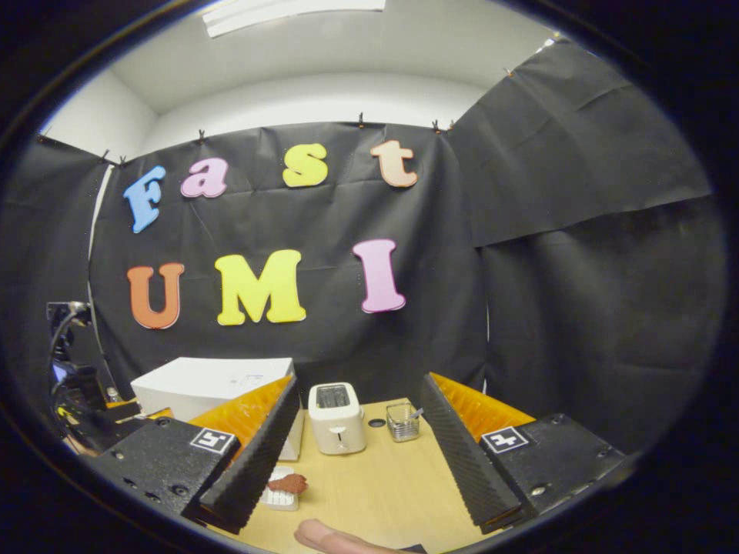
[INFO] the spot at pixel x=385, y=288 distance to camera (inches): 38.2
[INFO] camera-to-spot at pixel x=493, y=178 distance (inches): 34.0
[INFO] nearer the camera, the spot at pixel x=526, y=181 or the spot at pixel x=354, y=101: spot at pixel x=526, y=181
